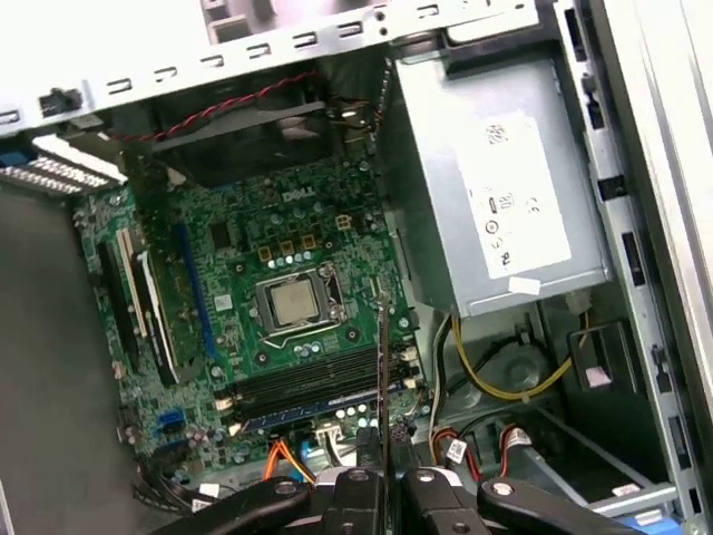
Query: which is deeper the spot at pixel 137,503 or the spot at pixel 691,191
Result: The spot at pixel 137,503
Query: how far away is the spot at pixel 211,164 from the spot at pixel 363,165
Result: 13.9 centimetres
Query: Need depth of the spot at pixel 292,499 from the camera.
Result: 10.0 centimetres
